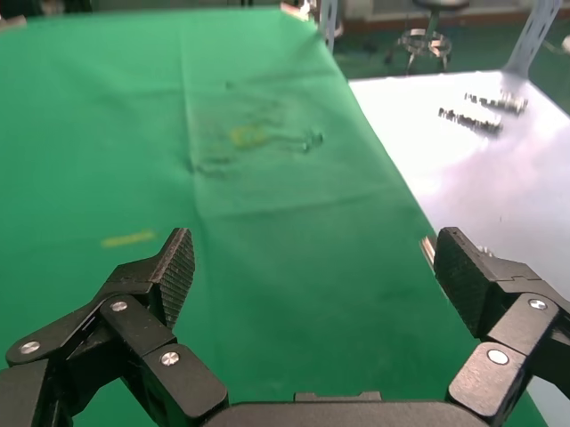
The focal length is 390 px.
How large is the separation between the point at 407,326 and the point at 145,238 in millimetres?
283

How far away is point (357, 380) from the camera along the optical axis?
0.331 m

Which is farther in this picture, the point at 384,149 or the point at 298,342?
the point at 384,149

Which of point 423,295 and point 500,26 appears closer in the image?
point 423,295

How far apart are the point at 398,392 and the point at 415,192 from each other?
36.3cm

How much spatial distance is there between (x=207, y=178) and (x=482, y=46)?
293.8 centimetres

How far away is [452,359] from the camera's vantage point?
1.128 ft

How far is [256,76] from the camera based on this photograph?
63.5 cm

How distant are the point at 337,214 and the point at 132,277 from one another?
35.1cm

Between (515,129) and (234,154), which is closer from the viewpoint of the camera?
(234,154)

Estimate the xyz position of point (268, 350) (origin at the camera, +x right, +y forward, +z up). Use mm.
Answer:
(-15, 346, -122)

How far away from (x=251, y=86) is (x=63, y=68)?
304 millimetres

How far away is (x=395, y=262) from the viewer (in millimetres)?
411

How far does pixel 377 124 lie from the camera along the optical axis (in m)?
0.737

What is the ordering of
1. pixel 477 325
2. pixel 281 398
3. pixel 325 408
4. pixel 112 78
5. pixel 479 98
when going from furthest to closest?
1. pixel 479 98
2. pixel 112 78
3. pixel 281 398
4. pixel 477 325
5. pixel 325 408

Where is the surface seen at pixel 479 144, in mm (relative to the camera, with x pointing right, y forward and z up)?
(356, 701, 126)

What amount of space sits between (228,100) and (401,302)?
38.6cm

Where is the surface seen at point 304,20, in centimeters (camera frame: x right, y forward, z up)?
(3.8, 77.3, 38.5)

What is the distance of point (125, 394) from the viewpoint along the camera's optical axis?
0.317 m

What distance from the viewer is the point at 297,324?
363 mm

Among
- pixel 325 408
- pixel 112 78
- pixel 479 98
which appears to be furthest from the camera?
pixel 479 98

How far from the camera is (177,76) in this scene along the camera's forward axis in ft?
2.053

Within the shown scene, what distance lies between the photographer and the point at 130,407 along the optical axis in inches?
12.23
